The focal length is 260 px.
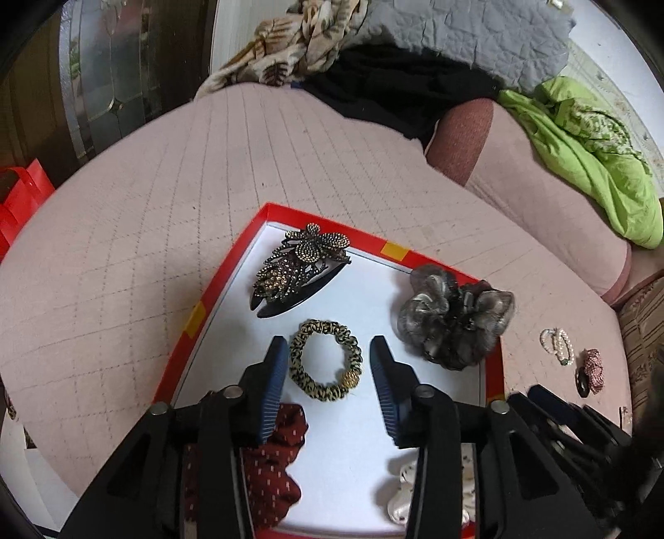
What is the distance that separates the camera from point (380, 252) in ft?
0.84

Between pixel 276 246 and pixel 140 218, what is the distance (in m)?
0.17

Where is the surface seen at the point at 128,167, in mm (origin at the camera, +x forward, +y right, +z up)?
(270, -308, 168)

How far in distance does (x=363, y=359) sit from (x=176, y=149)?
39.6 centimetres

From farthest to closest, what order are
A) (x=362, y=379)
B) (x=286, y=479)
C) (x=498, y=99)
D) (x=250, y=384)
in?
(x=498, y=99), (x=362, y=379), (x=286, y=479), (x=250, y=384)

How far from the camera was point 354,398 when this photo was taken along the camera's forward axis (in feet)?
0.57

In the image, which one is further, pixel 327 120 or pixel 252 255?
pixel 327 120

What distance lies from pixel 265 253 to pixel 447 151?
0.47 metres

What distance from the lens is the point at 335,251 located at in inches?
8.27

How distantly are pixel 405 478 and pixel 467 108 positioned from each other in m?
0.65

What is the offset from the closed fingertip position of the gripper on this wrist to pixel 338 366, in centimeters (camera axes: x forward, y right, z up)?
(5.7, 0.6, -3.3)

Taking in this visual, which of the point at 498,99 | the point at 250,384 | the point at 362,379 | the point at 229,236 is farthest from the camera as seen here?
the point at 498,99

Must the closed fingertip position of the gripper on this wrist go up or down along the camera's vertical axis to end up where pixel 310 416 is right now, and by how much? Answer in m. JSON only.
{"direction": "down", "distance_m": 0.063}

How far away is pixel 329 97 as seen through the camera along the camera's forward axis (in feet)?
1.60

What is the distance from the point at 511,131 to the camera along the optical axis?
396 millimetres

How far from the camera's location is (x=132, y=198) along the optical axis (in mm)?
240

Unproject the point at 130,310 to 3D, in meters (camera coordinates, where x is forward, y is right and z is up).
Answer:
(0.170, -0.174, -0.028)

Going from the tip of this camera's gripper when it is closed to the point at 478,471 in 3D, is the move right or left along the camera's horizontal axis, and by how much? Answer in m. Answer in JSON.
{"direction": "right", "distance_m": 0.042}

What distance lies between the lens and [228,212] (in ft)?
0.85

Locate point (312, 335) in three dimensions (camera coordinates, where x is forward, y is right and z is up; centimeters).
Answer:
(19.8, -1.4, -4.5)

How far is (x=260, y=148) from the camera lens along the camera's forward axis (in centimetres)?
34.7

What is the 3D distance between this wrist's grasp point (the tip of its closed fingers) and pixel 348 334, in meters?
0.07

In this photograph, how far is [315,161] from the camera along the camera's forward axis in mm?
356

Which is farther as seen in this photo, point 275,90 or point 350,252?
point 275,90

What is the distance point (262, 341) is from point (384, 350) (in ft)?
0.38

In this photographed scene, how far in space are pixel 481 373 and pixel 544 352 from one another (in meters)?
0.17

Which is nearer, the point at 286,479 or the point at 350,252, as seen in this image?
the point at 286,479
